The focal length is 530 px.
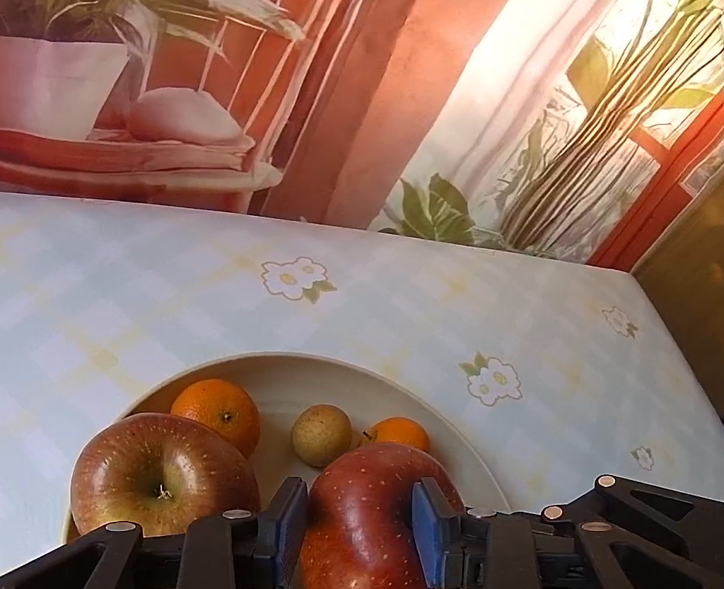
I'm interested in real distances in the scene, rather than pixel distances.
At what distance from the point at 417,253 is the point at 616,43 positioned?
0.274 metres

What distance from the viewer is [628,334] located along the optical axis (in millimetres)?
438

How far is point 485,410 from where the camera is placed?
11.97 inches

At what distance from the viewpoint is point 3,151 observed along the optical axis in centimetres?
33.8

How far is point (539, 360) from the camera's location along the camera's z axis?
14.04 inches

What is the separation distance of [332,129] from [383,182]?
8.3cm

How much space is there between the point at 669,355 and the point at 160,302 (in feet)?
1.465

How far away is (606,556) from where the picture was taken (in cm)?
7.7

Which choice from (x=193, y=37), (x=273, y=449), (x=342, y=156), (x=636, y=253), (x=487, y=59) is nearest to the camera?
(x=273, y=449)

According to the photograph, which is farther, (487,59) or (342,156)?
(342,156)

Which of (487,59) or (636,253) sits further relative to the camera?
(636,253)

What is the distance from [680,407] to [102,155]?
1.720 feet

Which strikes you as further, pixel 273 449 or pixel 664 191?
pixel 664 191

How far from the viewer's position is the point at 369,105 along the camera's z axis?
1.367 feet

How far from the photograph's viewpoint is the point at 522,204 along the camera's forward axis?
1.796 ft

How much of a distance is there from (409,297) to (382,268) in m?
0.027

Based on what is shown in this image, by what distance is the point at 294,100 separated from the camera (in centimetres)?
39.0

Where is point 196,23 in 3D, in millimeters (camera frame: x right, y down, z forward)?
(-110, -188, 316)

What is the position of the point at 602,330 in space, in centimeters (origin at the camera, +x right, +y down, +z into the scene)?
(20.6, 2.7, 42.2)

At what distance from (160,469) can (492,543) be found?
0.106 meters

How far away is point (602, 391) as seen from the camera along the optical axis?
1.198 ft

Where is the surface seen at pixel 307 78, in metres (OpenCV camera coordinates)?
(-0.041, -0.165, 0.378)

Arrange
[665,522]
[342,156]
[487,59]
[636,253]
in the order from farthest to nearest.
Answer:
[636,253], [342,156], [487,59], [665,522]
